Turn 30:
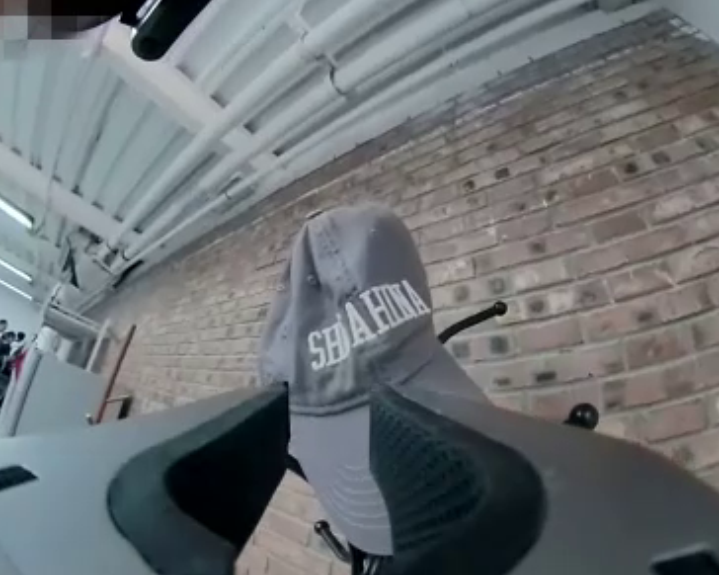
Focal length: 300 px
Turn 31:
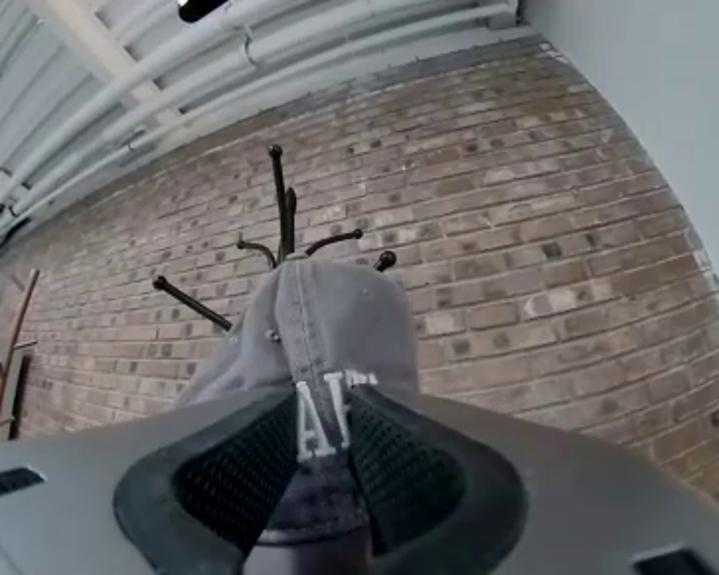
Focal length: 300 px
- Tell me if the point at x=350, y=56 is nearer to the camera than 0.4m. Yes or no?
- No.
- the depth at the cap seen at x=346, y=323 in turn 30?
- Roughly 0.180m from the viewpoint.
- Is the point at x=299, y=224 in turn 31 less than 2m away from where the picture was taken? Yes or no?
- Yes.
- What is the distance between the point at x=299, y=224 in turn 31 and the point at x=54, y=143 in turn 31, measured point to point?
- Close to 1.578m.
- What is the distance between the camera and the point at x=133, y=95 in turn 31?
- Depth: 1.066m.
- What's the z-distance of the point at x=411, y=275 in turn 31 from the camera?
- Approximately 0.723m.
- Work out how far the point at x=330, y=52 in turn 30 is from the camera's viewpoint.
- I'd estimate 0.857m.
